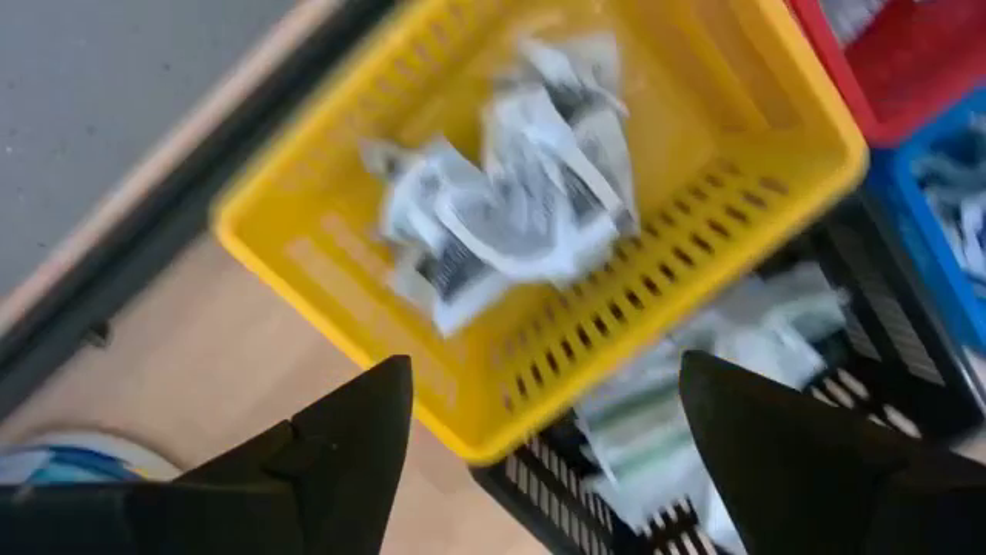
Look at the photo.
(1) Say whether the yellow bin located at [672, 116] is less than 10 inches from the pincer tips. (yes/no)
Solution: Yes
